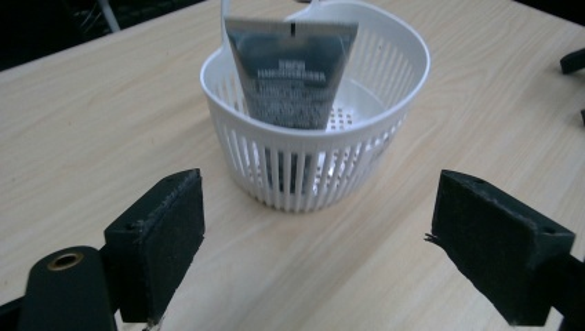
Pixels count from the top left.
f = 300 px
Prompt: Who's farther from the camera here, the spot at pixel x=422, y=80 or the spot at pixel x=480, y=86?
Response: the spot at pixel x=480, y=86

Prompt: What's nearer the camera in this picture, the spot at pixel x=533, y=308 or the spot at pixel x=231, y=218?
Response: the spot at pixel x=533, y=308

Prompt: What's the camera depth reading for the spot at pixel x=371, y=168 in millimeters?
Response: 227 millimeters

Prompt: Estimate the true distance between the spot at pixel x=271, y=80 and the spot at pixel x=101, y=299. Report lengths in millimeters.
Response: 126 millimeters

Prompt: Length of the straight line joining the spot at pixel x=480, y=86 and the spot at pixel x=371, y=168 in millimeters?
Response: 221 millimeters

Prompt: What's the z-distance of the spot at pixel x=271, y=80 from the camera in millimeters?
Response: 155 millimeters

